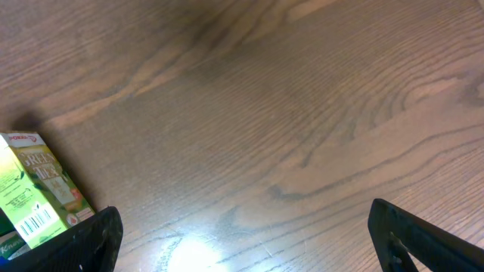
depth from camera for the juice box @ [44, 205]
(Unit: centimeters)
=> 23.5 centimetres
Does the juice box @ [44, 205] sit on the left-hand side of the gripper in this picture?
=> yep
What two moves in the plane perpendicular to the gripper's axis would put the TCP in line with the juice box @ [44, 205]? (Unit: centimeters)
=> 19.0 centimetres to the left, then 8.9 centimetres down
